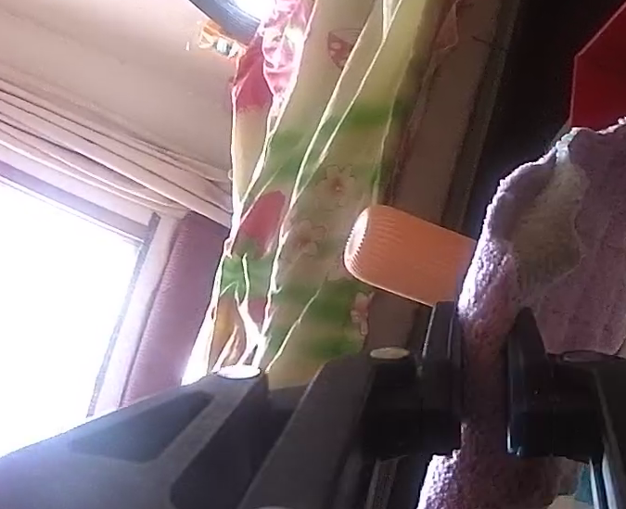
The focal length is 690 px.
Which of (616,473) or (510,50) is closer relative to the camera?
(616,473)

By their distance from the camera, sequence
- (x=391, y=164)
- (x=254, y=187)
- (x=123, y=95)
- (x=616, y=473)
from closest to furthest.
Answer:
(x=616, y=473) → (x=391, y=164) → (x=254, y=187) → (x=123, y=95)

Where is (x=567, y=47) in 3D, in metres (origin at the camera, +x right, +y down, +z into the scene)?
(0.290, -0.238, 0.736)

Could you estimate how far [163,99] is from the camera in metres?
3.035

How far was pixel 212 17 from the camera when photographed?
228.5cm

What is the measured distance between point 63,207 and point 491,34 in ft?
8.839

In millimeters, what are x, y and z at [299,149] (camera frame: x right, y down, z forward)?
(-20, -139, 926)

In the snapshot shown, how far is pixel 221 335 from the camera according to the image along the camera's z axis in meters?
0.922

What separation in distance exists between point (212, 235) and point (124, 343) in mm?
642

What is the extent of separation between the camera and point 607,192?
0.120m

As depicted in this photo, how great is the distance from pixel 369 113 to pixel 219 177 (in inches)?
92.63

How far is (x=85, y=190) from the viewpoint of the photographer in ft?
9.988

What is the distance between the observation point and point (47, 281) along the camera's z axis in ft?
9.929

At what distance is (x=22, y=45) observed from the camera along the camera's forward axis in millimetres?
2946

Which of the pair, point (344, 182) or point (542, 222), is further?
point (344, 182)

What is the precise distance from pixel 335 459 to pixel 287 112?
0.909 metres

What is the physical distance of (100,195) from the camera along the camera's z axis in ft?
9.986

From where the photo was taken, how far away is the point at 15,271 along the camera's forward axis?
9.806 feet

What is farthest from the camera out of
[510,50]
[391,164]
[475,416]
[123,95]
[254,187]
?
[123,95]

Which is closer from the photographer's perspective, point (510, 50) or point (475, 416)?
point (475, 416)

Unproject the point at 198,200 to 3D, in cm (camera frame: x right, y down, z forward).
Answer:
(-50.1, -22.1, 297.5)

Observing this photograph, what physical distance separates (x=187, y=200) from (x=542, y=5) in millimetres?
2372

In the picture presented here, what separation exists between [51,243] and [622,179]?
3.181 metres
